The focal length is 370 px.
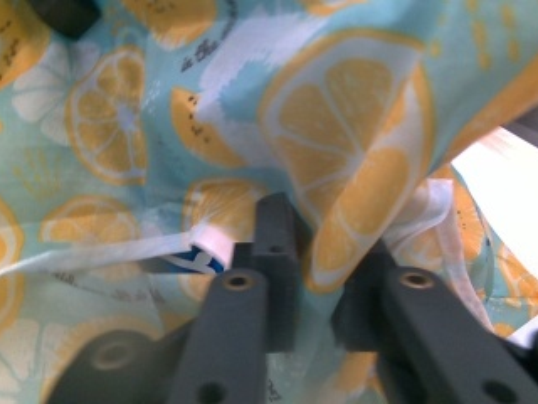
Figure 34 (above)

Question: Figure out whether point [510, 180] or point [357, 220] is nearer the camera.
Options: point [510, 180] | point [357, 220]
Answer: point [357, 220]

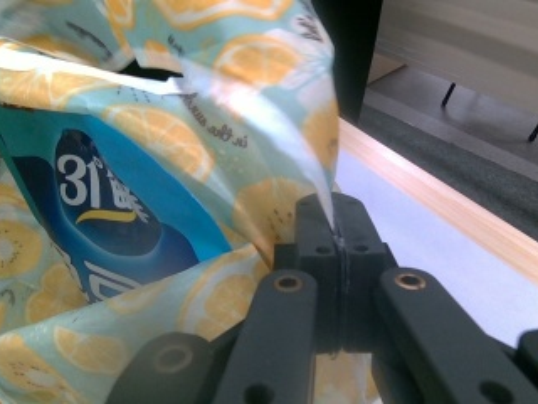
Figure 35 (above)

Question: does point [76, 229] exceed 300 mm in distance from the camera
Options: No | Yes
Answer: No

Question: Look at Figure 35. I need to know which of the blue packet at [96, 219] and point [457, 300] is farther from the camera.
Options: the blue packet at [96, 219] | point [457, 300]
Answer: point [457, 300]

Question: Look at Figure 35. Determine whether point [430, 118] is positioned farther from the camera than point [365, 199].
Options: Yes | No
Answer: Yes

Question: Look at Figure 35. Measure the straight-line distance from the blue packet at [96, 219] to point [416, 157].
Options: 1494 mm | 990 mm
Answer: 1494 mm

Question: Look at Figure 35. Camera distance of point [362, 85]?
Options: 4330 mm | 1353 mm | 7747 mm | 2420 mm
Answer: 1353 mm

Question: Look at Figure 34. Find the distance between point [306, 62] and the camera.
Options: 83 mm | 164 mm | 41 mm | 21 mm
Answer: 83 mm

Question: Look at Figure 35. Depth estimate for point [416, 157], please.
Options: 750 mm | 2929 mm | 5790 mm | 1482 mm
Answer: 1482 mm

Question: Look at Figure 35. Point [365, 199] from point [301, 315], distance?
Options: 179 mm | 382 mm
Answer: 382 mm

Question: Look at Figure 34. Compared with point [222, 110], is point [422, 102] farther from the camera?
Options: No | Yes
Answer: No

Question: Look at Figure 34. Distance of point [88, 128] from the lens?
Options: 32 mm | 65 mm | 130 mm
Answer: 130 mm

